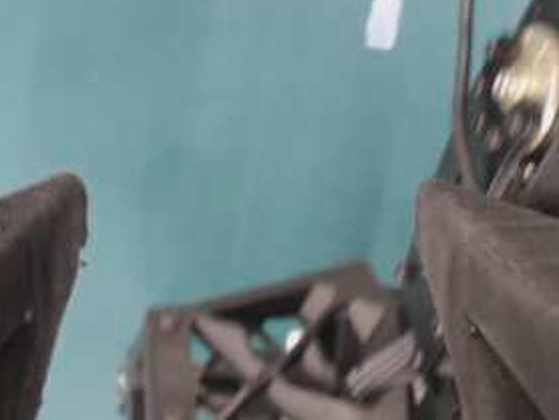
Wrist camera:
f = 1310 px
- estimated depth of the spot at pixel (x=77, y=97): 17.3 inches
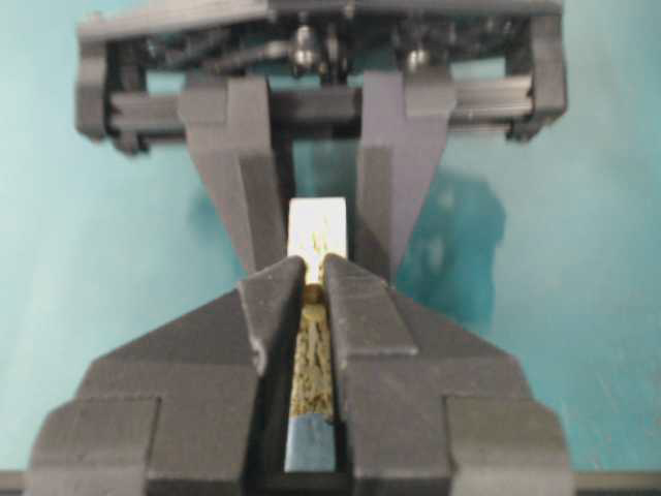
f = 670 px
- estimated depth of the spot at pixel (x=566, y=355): 8.6 inches
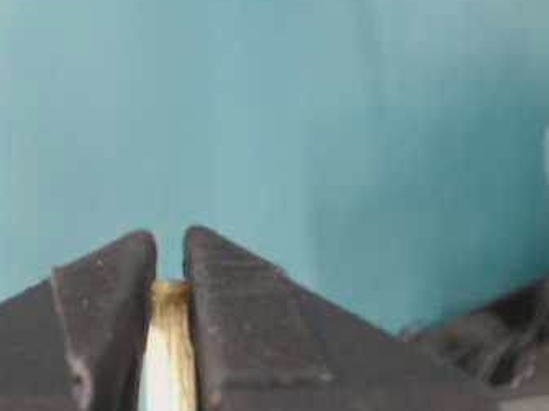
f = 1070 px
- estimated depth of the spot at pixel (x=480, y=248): 13.5 inches
